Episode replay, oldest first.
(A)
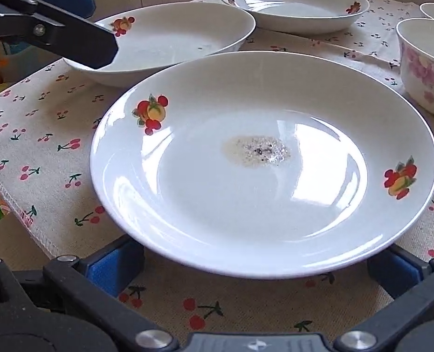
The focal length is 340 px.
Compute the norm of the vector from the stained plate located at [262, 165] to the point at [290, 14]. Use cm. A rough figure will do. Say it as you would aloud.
thirty-one centimetres
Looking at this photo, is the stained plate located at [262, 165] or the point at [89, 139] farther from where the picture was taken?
the point at [89, 139]
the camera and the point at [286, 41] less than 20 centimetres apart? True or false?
false
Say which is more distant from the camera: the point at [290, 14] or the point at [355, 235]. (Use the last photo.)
the point at [290, 14]
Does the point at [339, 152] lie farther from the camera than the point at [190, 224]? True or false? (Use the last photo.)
true
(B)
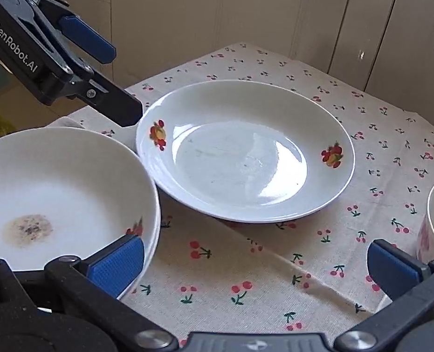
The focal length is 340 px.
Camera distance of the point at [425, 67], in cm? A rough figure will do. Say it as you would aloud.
fifty-four centimetres
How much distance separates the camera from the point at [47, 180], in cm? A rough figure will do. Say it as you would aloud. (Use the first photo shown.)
twenty centimetres
